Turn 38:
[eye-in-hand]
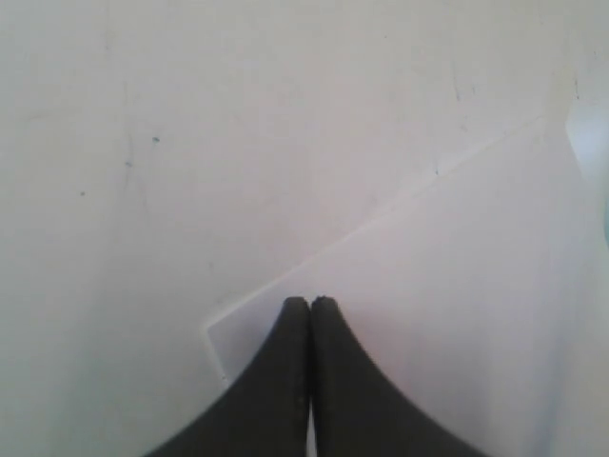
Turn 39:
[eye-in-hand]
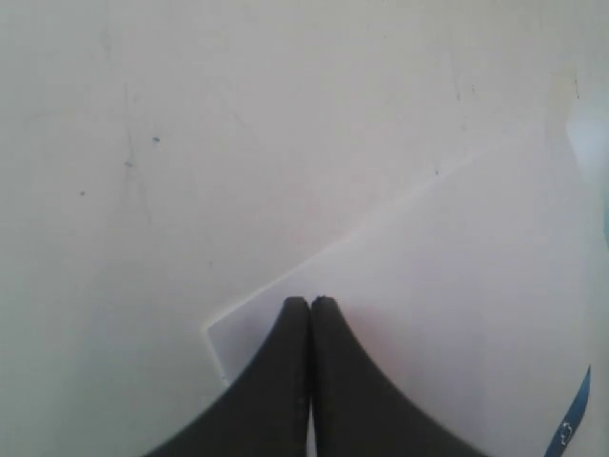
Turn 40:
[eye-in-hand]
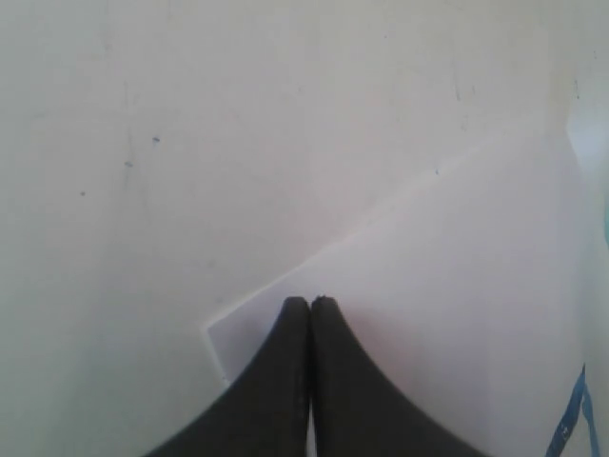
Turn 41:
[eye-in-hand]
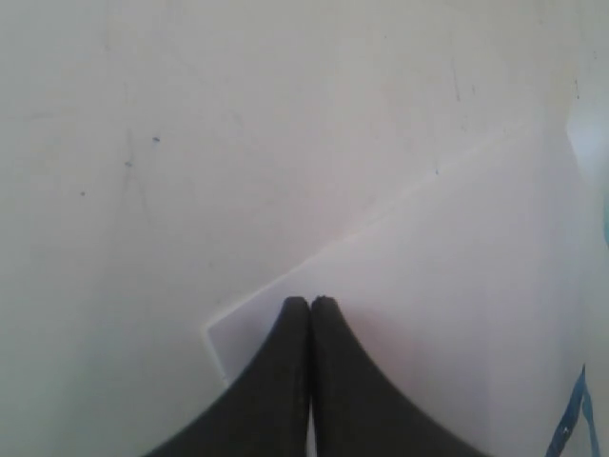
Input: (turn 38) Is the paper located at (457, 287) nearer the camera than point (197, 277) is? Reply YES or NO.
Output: NO
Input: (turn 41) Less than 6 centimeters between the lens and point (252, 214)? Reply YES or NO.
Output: NO
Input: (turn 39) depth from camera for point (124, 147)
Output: 9.4 centimeters
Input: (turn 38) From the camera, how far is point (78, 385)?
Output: 8.7 centimeters
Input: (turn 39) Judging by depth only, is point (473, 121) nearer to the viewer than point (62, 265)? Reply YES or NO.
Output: NO
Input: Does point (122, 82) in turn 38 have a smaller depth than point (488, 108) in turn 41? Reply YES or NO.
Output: YES
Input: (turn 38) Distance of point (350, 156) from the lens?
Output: 12.9 centimeters
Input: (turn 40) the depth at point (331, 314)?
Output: 10.5 centimeters
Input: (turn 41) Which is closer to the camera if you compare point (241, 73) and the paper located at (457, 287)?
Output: Point (241, 73)
